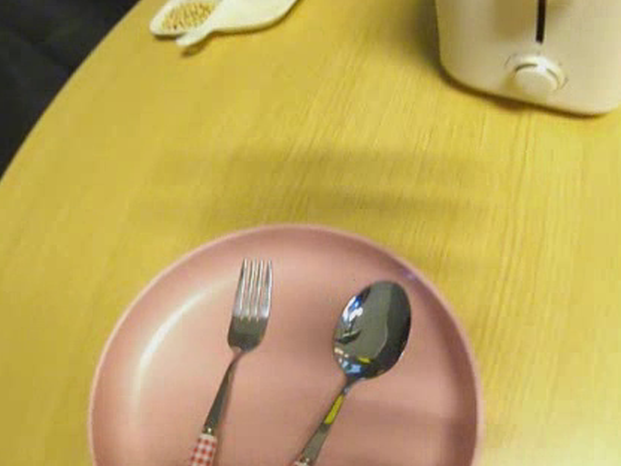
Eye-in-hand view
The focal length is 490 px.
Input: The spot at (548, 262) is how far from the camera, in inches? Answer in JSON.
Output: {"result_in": 10.2}
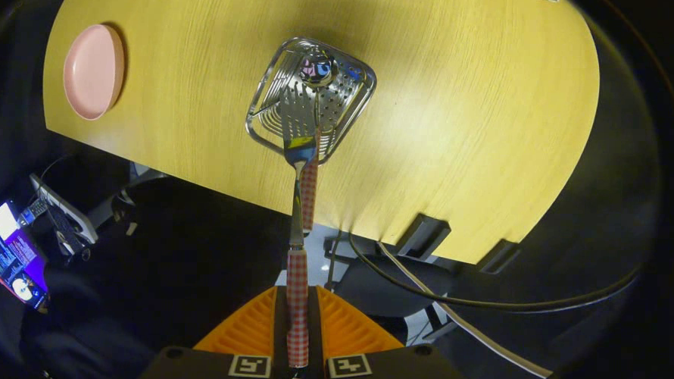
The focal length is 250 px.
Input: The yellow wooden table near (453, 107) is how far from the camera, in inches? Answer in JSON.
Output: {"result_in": 9.3}
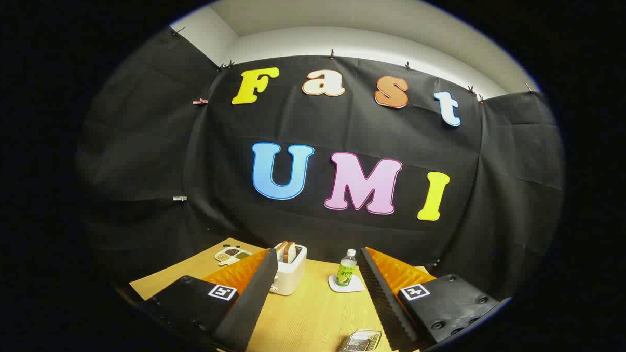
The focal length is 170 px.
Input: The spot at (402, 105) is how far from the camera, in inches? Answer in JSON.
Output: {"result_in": 32.4}
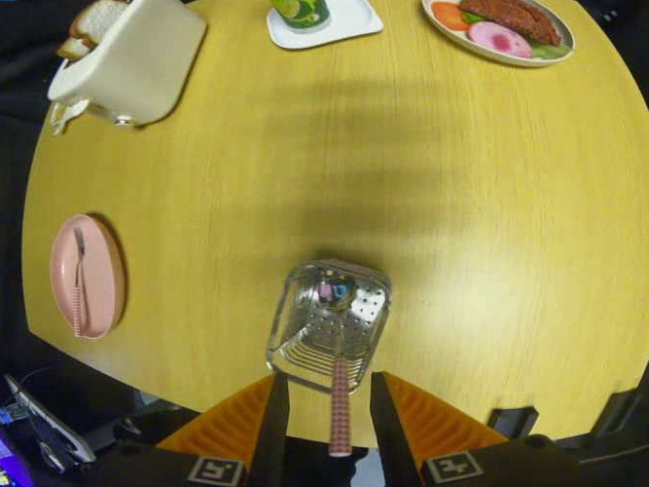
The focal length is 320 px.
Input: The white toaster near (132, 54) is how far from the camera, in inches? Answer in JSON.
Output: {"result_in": 10.6}
